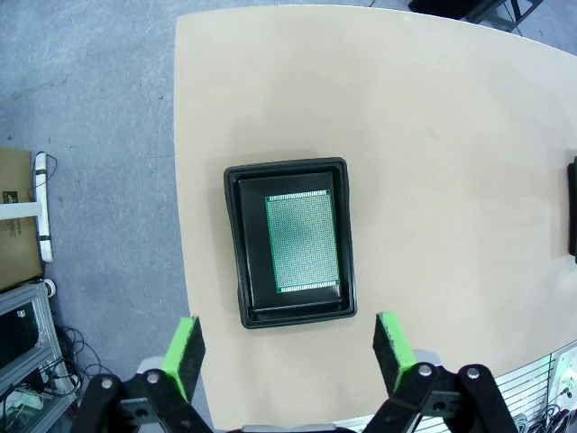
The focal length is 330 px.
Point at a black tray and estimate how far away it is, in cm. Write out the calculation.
Position in the image: (275, 295)
Edges: (283, 162), (301, 322)
Size in pixels = √((301 - 283)² + (322 - 162)²) = 161 px
True size ≈ 18.9 cm
Distance from the camera = focal length · true size / size in pixels = 330 · 18.9 / 161 = 38.7 cm
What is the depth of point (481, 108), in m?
0.404
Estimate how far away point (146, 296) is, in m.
1.270
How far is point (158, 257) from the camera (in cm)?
126.1
